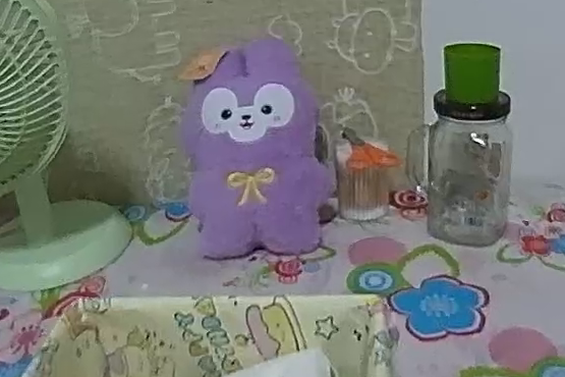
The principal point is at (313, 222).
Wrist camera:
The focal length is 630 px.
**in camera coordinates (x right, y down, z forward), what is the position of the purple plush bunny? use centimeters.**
(-5.2, -7.0, 59.2)

